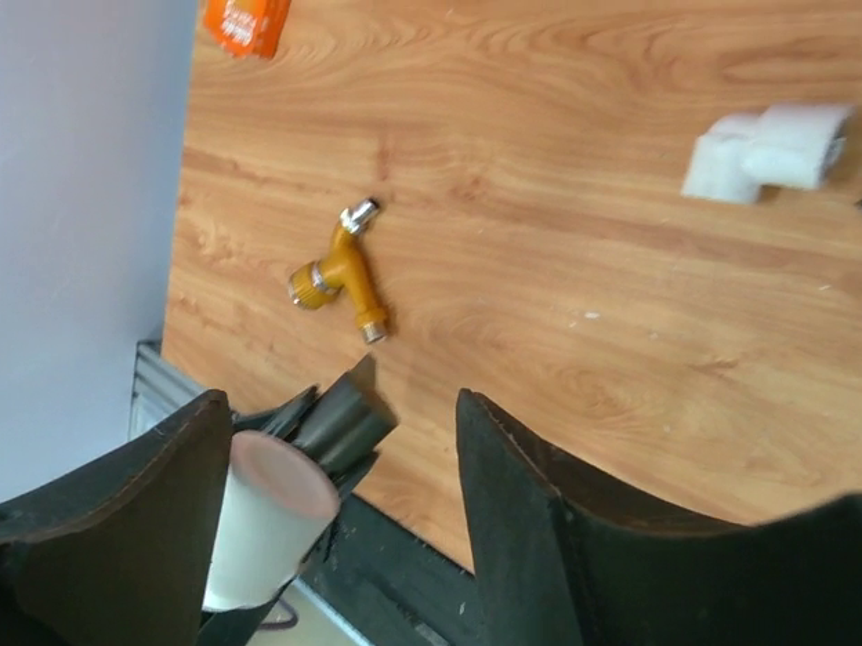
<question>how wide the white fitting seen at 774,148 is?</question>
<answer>Probably around 33 millimeters.</answer>
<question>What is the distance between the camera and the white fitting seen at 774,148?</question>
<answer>269 millimeters.</answer>
